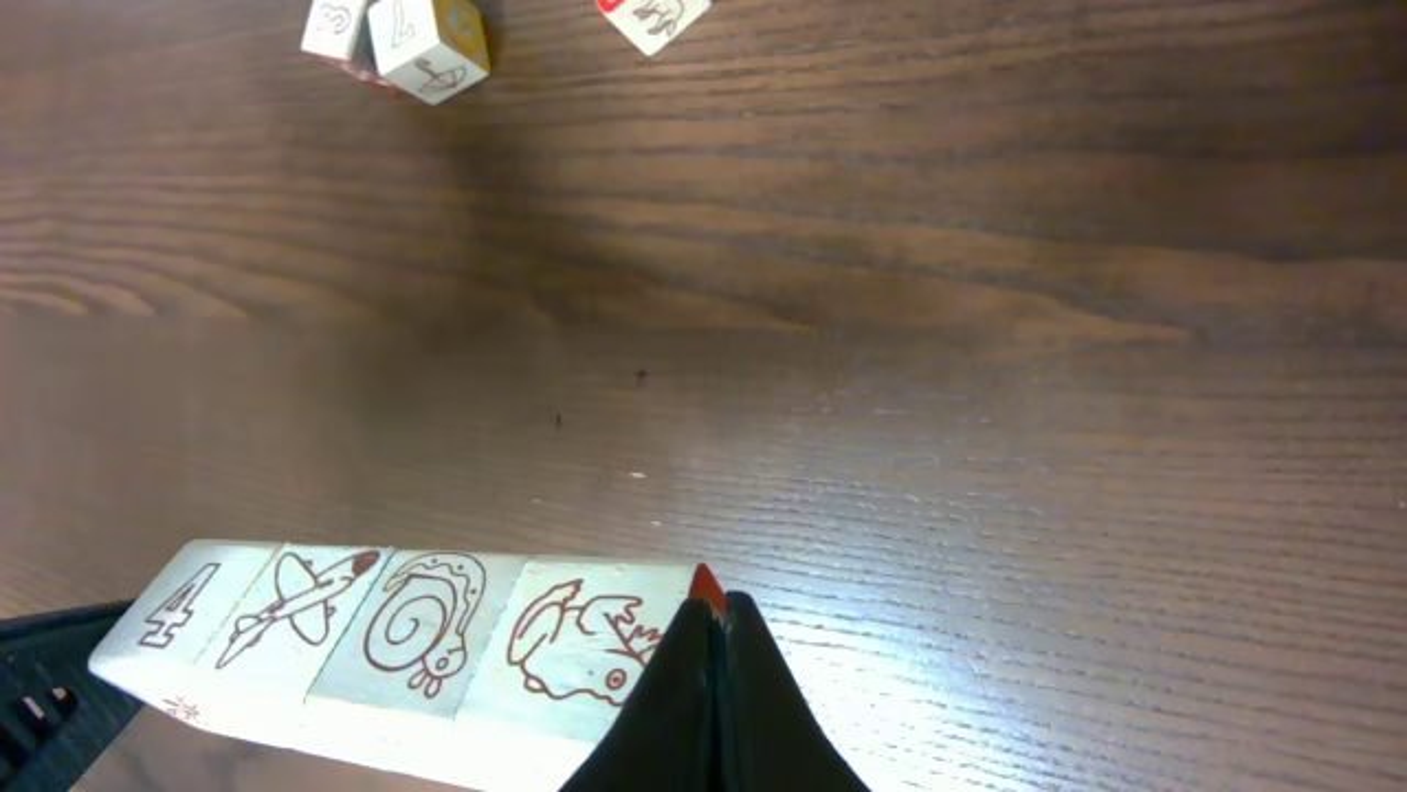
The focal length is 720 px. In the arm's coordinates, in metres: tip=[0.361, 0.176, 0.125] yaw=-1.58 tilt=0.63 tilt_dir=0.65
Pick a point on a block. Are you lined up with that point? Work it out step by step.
Block: pixel (427, 31)
Where the gripper would land if lowered straight down: (878, 533)
Offset right in the picture ≈ -0.150 m
Offset up in the picture ≈ 0.173 m
Picture right, in the arm's axes = (cos(yaw), sin(yaw)) = (cos(-1.58), sin(-1.58)) = (-0.009, -1.000)
Picture up, in the arm's axes = (-sin(yaw), cos(yaw)) = (1.000, -0.009)
Move = offset right × picture right + offset up × picture up = -0.150 × (-0.009, -1.000) + 0.173 × (1.000, -0.009) = (0.174, 0.148) m
Target = tip + move = (0.361, 0.176) + (0.174, 0.148) = (0.535, 0.324) m
Length of the move = √(0.174² + 0.148²) = 0.228 m
Lined up (within 0.02 m)? 0.228 ≥ 0.02, so no
